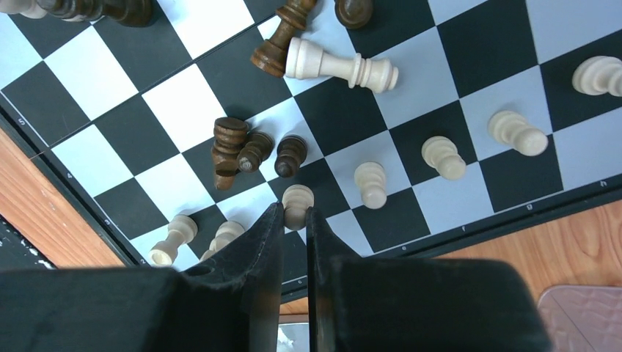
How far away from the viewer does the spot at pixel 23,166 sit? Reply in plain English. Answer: The distance from the camera to the spot at pixel 23,166 is 21.3 centimetres.
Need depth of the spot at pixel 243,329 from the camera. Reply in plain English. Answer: The spot at pixel 243,329 has a depth from the camera of 6.0 centimetres.
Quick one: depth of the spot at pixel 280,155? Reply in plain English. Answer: The spot at pixel 280,155 has a depth from the camera of 14.7 centimetres.
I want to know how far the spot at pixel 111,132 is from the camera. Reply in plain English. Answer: The camera is separated from the spot at pixel 111,132 by 17.3 centimetres.
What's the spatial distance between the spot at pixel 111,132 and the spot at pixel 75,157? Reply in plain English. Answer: The spot at pixel 111,132 and the spot at pixel 75,157 are 3.2 centimetres apart.
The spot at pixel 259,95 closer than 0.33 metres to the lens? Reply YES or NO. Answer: YES.
